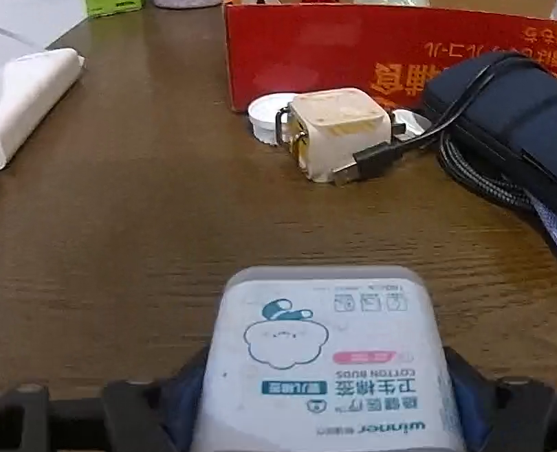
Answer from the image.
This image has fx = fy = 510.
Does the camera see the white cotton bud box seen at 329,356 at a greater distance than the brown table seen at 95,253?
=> No
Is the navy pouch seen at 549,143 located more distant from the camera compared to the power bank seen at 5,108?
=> No
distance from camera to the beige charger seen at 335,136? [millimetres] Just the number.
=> 238
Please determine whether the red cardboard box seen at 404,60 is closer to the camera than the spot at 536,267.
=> No
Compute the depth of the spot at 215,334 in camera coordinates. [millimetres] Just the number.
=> 123
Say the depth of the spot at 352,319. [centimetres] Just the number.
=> 12.1
